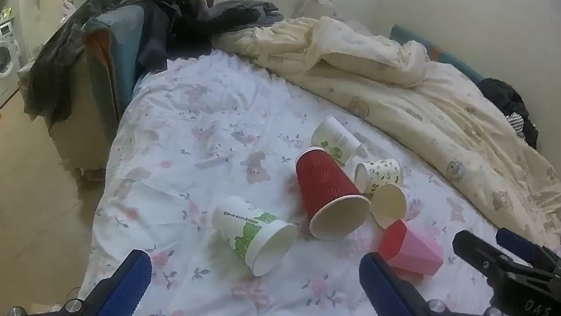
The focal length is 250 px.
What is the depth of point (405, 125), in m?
0.485
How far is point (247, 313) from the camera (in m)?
0.243
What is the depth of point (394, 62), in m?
0.529
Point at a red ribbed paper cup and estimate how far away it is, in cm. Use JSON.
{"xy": [336, 206], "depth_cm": 29.2}
